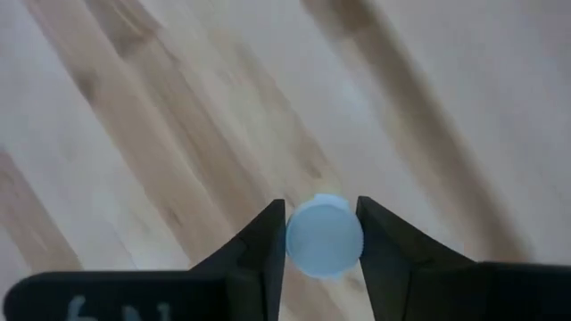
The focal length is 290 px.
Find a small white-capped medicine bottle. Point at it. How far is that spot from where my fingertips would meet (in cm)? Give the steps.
Where the fingertips would meet: at (317, 211), depth ~ 10.9 cm
Small white-capped medicine bottle: at (325, 235), depth ~ 9.2 cm
Ahead = object depth - fingertip depth = 9.2 - 10.9 = -1.7 cm
Right of the fingertips ~ 0.1 cm
Down from the fingertips ~ 0.5 cm
Distance = sqrt(ahead**2 + right**2 + down**2) = sqrt((-1.7)**2 + 0.1**2 + 0.5**2) = 1.8 cm
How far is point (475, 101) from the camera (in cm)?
18.4
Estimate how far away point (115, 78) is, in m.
0.223
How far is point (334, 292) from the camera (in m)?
0.213
